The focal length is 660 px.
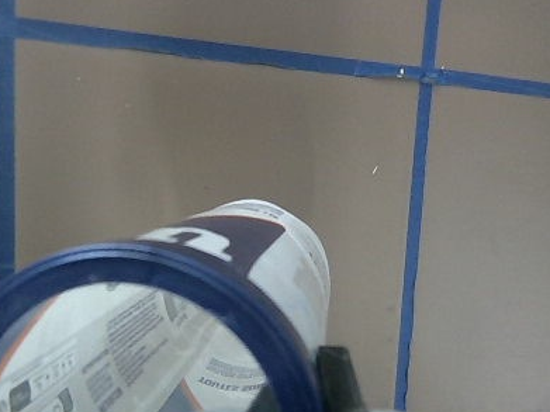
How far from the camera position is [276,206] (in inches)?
14.87

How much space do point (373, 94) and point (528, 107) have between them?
0.117 meters

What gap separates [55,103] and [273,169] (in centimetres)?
12.2

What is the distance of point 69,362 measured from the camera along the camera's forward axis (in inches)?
6.76

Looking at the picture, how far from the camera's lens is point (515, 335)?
0.455 m

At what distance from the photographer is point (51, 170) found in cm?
33.0

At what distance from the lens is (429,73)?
41.0 centimetres

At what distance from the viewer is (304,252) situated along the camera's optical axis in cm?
23.3

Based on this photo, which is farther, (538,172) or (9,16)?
(538,172)

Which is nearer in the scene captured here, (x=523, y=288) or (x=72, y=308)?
(x=72, y=308)

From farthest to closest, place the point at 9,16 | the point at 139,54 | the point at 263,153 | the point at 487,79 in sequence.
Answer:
the point at 487,79, the point at 263,153, the point at 139,54, the point at 9,16

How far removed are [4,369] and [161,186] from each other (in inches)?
7.79

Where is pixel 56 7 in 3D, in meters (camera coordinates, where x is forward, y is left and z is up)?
(0.324, 0.107, 0.097)

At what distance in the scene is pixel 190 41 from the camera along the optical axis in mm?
351

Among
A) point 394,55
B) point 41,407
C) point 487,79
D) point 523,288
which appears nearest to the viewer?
point 41,407

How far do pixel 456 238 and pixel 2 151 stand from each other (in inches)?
10.92

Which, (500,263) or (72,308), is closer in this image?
(72,308)

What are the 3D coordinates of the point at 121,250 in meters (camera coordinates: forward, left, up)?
(0.128, 0.030, -0.009)

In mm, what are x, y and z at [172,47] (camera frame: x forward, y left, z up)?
(348, 54, 83)

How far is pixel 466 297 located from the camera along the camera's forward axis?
1.430 feet

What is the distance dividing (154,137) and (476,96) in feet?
0.686

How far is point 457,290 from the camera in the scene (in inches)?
17.04

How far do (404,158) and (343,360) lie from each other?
10.90 inches
